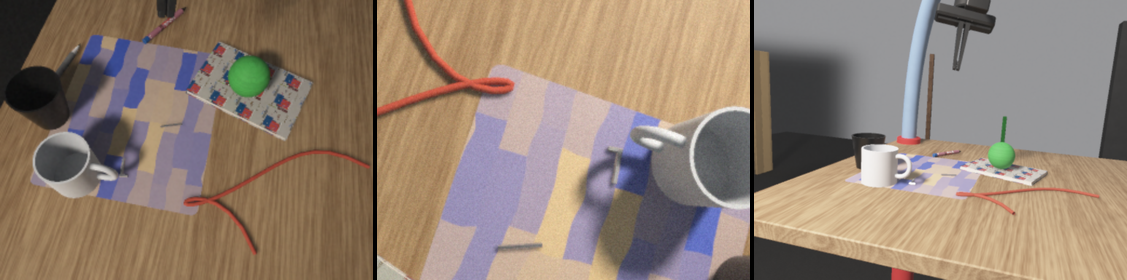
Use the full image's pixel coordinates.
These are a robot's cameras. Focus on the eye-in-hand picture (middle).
From the camera's point of view, which is nearer: pixel column 673, row 142 or pixel column 682, row 262?
Options: pixel column 682, row 262 | pixel column 673, row 142
pixel column 673, row 142
What distance separates the hex key located at column 617, row 162 from the camera?
Options: 7.7 inches | 15.4 inches
15.4 inches
i need the depth for the mug located at column 721, row 158
Options: 141.6 inches | 33.3 inches | 16.1 inches | 68.6 inches
16.1 inches
Between the hex key located at column 617, row 162 and pixel column 460, row 214, what's the distance?
Options: 3.4 inches | 5.7 inches
5.7 inches
Give me the range from the camera to pixel column 677, row 103.
Options: 16.3 inches | 52.3 inches | 29.2 inches | 93.9 inches
16.3 inches
